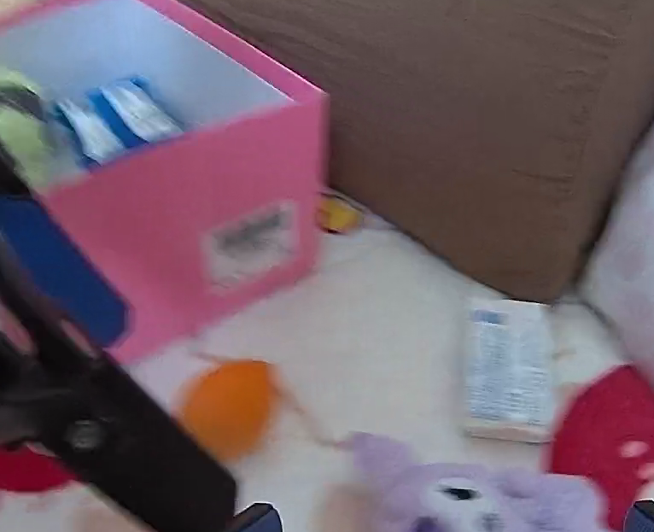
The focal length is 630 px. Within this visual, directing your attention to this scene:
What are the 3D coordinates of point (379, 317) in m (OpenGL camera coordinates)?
(0.027, -0.027, -0.331)

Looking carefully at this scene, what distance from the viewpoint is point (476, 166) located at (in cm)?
32.0

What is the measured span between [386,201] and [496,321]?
0.107 m

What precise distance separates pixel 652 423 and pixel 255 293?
21.3 centimetres

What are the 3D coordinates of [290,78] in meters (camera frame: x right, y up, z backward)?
(-0.020, 0.091, -0.300)

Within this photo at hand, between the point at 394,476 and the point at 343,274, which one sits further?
the point at 343,274

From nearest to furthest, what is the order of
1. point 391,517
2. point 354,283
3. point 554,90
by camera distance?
point 391,517 → point 554,90 → point 354,283

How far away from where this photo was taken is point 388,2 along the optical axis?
32.0 cm

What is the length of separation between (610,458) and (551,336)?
79 mm

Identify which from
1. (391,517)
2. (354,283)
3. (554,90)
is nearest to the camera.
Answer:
(391,517)

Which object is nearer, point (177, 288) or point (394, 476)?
point (394, 476)

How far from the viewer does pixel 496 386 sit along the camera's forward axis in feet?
0.905

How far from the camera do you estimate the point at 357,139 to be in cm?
36.4

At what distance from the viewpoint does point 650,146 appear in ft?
0.938

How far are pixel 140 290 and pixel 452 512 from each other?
0.540 ft

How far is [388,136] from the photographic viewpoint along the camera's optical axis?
0.348 m

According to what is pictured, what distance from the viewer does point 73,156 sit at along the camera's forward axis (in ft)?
1.373

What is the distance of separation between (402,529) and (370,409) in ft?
0.263

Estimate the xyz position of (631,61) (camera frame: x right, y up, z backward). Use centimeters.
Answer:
(13.8, 10.2, -26.8)

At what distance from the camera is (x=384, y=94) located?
1.110 ft

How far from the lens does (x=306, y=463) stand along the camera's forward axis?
26.4cm

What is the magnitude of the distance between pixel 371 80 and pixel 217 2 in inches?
5.95

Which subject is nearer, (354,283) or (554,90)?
(554,90)
